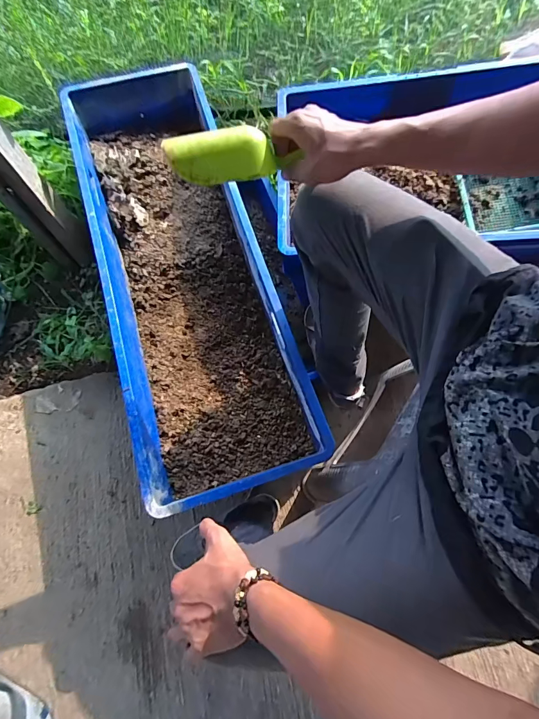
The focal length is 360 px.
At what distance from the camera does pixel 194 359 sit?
2.751 ft

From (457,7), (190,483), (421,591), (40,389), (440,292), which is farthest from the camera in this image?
(457,7)

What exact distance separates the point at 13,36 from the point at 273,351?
1157 mm

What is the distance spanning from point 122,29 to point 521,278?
4.111ft

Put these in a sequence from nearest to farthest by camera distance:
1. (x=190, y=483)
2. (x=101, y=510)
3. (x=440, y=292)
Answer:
1. (x=440, y=292)
2. (x=190, y=483)
3. (x=101, y=510)

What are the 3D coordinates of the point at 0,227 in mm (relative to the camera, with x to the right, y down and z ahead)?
(-795, -391, 1067)

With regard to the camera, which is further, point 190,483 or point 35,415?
point 35,415

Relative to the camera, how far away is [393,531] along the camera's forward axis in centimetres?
36.4

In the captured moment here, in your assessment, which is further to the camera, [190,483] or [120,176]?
[120,176]

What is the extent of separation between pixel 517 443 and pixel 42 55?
4.417ft

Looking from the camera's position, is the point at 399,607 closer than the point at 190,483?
Yes

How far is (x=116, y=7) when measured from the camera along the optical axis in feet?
3.357

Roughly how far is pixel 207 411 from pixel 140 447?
17.3 centimetres

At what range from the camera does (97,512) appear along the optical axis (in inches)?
34.85

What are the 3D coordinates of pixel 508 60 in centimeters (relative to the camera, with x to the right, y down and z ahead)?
(72.6, -91.0, 109.4)

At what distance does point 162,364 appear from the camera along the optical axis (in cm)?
82.3

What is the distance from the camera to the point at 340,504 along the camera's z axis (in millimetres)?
442

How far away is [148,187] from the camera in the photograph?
3.024 ft

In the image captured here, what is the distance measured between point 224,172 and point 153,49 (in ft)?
3.094

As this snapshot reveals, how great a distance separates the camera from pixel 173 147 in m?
0.428

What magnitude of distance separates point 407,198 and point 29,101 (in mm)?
1117

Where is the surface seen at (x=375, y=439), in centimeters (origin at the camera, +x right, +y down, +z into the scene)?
(27.8, 21.0, 94.7)

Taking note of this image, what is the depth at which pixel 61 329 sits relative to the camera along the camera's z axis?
99.5cm
